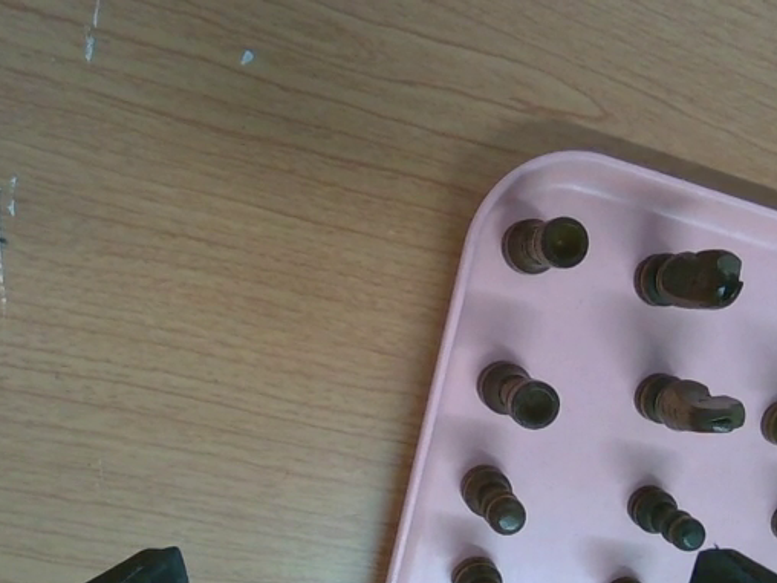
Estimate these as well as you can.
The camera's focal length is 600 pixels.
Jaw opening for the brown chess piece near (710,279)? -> ~1.6 centimetres
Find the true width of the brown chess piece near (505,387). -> ~1.2 centimetres
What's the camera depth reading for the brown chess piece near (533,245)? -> ~16.3 centimetres
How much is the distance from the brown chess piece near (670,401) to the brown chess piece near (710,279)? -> ~4.0 centimetres
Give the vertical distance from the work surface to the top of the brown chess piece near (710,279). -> ~4.0 centimetres
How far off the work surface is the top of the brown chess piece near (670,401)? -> ~4.0 centimetres
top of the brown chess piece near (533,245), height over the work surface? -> ~3.4 centimetres
